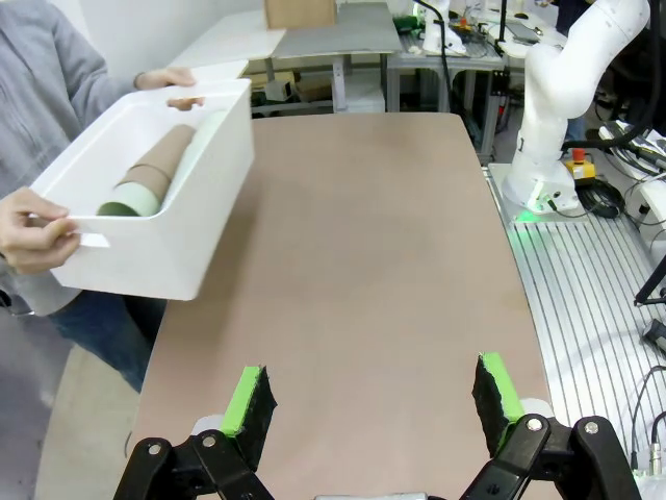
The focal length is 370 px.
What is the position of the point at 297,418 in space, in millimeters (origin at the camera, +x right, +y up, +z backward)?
(-59, -200, -478)

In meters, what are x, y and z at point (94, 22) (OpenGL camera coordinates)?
(-1.192, 1.194, -1.243)

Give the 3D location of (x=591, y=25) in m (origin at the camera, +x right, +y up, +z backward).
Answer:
(0.484, 0.472, -0.496)

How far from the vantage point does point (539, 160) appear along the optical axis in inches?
31.18

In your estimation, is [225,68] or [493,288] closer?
[493,288]

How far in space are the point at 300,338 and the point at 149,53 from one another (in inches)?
84.72

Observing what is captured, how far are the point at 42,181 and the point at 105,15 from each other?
1.664 m

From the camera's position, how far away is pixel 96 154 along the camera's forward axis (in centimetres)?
49.0

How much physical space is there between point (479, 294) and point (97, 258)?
0.555m

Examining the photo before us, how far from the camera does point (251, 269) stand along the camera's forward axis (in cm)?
65.1

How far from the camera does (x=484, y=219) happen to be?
69.0 cm

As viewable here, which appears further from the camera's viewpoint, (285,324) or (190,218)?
(285,324)

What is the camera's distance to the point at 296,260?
0.656m

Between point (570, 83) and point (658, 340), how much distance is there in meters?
0.566

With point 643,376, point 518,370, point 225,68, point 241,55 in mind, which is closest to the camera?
point 518,370

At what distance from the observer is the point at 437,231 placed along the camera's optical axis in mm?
677

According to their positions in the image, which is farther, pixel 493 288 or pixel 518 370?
pixel 493 288

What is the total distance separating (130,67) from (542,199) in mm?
2056

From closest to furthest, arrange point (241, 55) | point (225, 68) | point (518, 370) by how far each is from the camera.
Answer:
point (518, 370)
point (225, 68)
point (241, 55)

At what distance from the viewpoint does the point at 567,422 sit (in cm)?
55.1

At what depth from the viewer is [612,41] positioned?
491 mm

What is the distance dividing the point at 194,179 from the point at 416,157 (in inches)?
22.33

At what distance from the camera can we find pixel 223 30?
2109 millimetres
